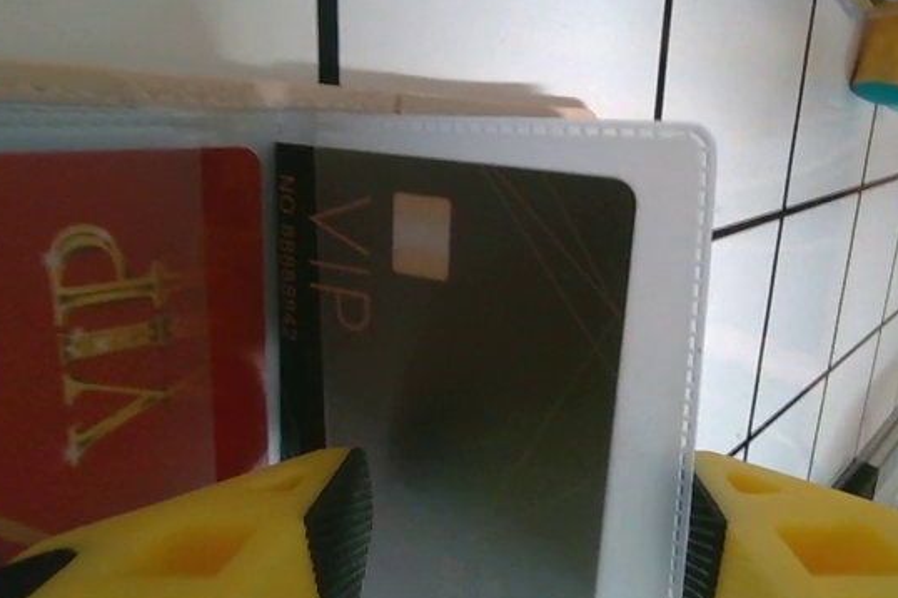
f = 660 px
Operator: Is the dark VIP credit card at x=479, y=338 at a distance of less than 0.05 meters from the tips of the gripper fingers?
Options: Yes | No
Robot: Yes
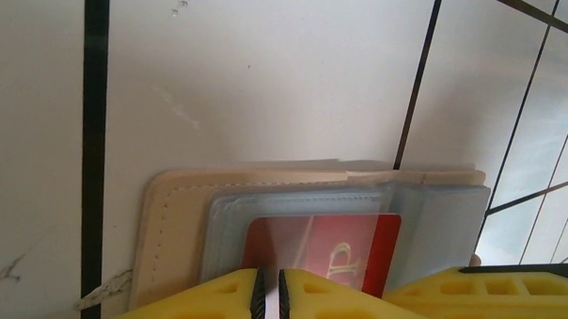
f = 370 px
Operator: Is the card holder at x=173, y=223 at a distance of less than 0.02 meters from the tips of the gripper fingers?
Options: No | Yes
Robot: No
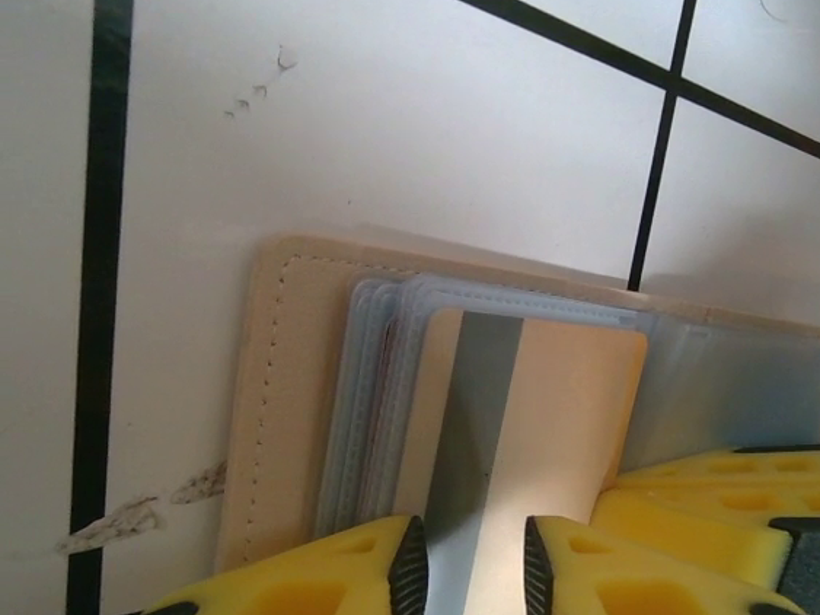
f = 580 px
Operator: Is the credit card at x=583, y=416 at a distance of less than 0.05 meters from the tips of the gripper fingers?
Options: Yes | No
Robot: Yes
